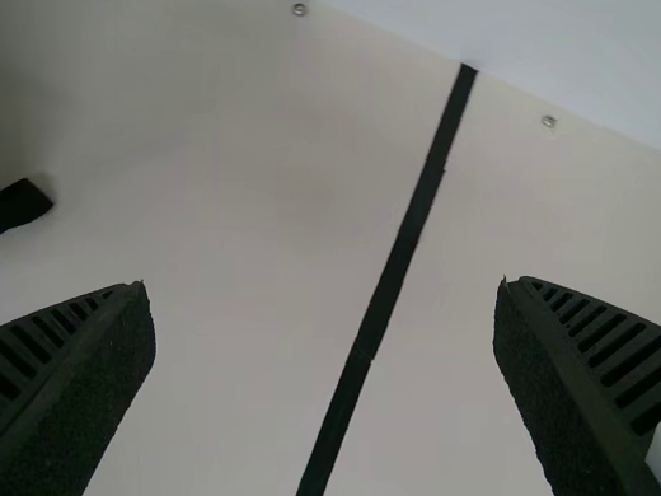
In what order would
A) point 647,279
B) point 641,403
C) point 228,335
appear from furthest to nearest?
point 647,279 > point 228,335 > point 641,403

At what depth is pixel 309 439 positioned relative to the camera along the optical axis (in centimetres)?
35.3

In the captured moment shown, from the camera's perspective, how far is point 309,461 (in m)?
0.348

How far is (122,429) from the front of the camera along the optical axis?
0.342 metres

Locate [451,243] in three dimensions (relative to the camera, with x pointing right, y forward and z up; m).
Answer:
(0.101, 0.413, 0.004)

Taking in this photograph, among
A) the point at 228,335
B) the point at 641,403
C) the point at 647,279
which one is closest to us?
the point at 641,403

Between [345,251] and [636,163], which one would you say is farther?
[636,163]

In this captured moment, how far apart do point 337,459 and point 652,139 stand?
40.9 centimetres

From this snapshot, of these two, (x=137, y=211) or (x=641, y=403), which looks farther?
(x=137, y=211)

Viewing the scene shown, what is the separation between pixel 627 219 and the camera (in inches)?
17.33

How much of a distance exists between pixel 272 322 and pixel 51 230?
17.7 centimetres

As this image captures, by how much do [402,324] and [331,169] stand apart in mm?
141

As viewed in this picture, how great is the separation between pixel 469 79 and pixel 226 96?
22.4 cm

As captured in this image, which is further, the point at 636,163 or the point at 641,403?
the point at 636,163

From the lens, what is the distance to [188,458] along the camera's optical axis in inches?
13.41

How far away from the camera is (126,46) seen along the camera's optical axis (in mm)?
437

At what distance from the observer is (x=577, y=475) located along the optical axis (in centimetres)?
7.1

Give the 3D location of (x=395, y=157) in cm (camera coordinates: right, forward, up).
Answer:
(5.7, 43.2, 7.8)

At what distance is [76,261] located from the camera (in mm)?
375

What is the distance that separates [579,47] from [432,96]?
0.127 metres

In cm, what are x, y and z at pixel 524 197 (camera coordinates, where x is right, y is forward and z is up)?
(17.2, 43.5, 4.5)

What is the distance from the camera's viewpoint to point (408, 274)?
400mm

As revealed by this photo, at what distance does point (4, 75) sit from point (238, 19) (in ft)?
0.642
